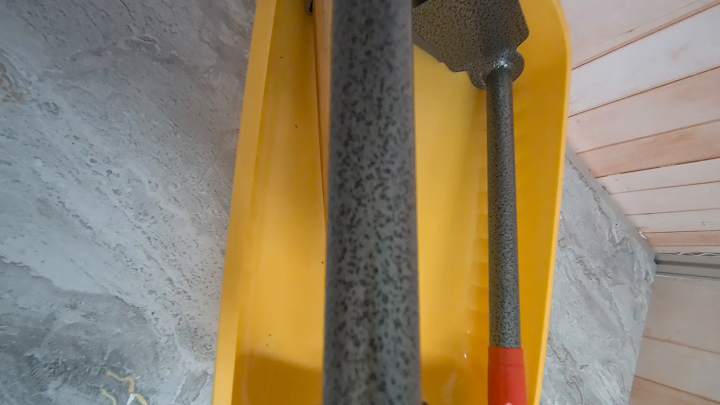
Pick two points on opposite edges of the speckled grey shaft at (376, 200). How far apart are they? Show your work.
Physical size ≈ 1.7 cm
Endpoints: (329, 200), (415, 200)
Size in the image = 415 − 329 = 86 px
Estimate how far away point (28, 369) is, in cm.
15.7
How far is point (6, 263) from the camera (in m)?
0.152
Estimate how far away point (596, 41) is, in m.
0.290
